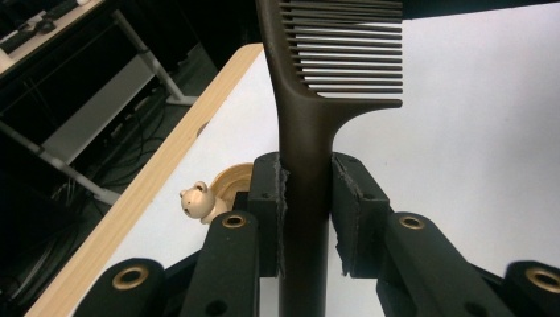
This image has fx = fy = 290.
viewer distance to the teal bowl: Not in frame
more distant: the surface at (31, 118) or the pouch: No pouch in view
can see the comb handle: Yes
